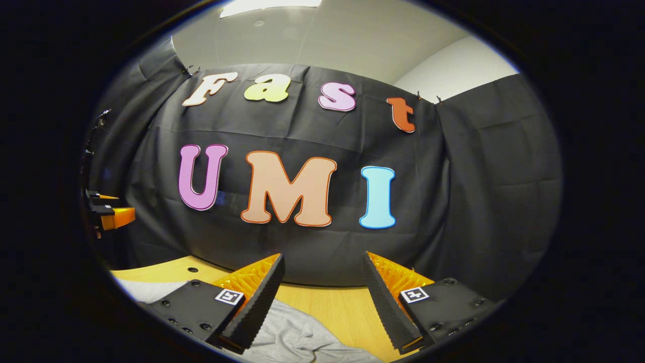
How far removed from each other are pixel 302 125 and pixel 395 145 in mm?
494

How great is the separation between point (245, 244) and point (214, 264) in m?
0.248

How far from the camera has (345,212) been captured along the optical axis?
2.150 ft

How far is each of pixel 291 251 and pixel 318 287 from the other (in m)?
0.237

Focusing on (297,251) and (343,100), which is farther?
(343,100)

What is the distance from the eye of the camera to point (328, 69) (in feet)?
2.539

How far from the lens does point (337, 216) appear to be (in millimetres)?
648

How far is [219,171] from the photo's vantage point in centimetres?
56.9

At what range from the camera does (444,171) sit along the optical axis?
0.786 m

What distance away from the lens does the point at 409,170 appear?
75.5cm

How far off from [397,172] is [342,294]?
2.264ft

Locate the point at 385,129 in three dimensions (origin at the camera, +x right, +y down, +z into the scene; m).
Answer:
(0.332, -0.338, 0.772)

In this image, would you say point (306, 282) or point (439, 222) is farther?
point (439, 222)

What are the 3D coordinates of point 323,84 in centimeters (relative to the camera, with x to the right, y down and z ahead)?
(0.4, -64.0, 74.3)

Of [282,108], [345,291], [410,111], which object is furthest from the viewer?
[410,111]

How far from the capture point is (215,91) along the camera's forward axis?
529mm

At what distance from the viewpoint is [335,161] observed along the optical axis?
68.5 cm

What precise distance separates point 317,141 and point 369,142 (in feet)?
0.848

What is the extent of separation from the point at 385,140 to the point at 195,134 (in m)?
0.918

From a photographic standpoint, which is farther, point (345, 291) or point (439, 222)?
point (439, 222)

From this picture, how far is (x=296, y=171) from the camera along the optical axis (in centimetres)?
64.1

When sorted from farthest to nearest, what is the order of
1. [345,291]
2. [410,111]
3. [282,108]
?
[410,111] → [282,108] → [345,291]

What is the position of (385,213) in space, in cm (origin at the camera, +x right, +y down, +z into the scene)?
(27.6, 14.0, 67.0)
